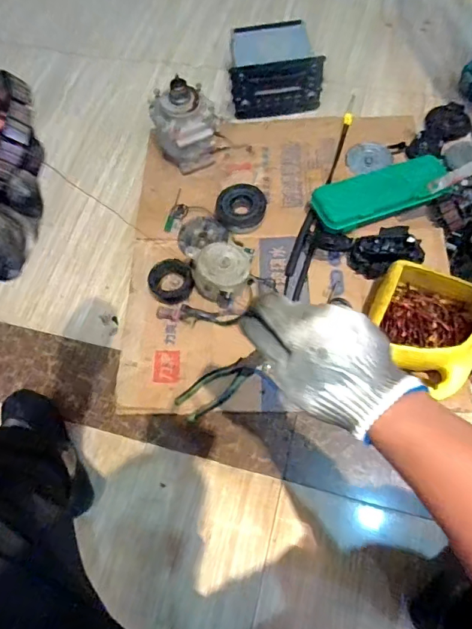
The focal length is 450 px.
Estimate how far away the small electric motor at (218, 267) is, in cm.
86.3
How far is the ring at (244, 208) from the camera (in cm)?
93.5
